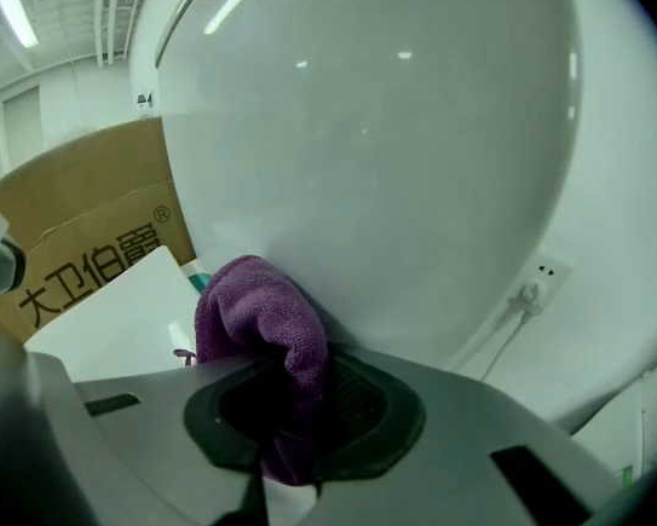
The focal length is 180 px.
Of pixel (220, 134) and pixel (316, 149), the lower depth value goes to pixel (316, 149).
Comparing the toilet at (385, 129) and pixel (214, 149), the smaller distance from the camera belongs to the toilet at (385, 129).
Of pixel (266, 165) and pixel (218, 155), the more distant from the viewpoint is pixel (218, 155).
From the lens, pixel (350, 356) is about 9 centimeters away.
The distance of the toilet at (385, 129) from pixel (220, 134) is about 10 centimeters.
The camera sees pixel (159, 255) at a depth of 20 centimeters.
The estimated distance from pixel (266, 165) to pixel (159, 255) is 25 centimeters.
